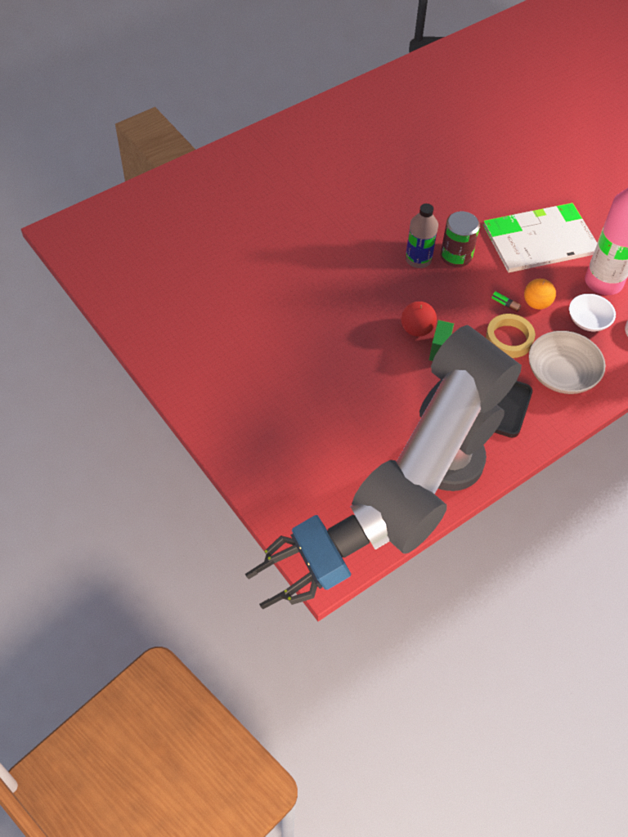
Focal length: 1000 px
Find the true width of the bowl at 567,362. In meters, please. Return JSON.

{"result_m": 0.15}

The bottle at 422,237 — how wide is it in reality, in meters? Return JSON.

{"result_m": 0.06}

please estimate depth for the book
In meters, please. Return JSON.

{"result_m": 2.33}

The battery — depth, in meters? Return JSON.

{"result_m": 2.22}

